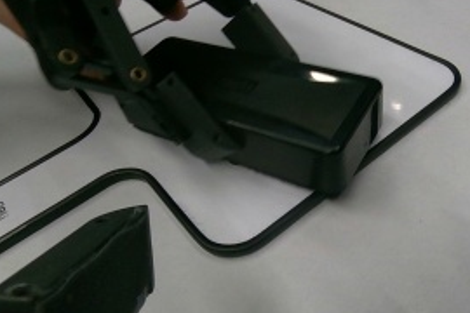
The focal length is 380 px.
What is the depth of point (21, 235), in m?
0.172
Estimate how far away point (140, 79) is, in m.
0.139
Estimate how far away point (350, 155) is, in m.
0.152
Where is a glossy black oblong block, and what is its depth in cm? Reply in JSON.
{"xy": [298, 110], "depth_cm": 15.6}
